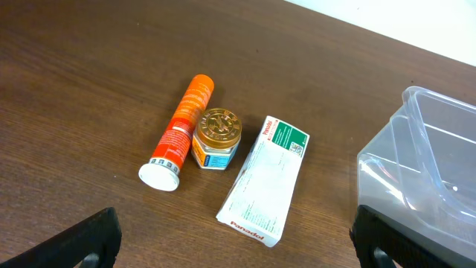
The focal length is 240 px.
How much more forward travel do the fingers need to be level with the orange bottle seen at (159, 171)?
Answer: Approximately 93 mm
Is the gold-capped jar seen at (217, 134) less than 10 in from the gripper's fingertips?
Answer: Yes
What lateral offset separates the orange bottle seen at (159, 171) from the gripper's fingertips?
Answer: 64 mm left
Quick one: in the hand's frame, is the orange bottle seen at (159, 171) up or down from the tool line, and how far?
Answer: 41 mm down
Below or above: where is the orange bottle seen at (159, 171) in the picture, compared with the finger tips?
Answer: Above
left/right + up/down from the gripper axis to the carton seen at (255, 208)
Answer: 14 mm right, 68 mm down
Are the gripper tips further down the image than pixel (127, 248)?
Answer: No
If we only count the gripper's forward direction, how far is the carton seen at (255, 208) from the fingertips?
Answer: Approximately 80 mm
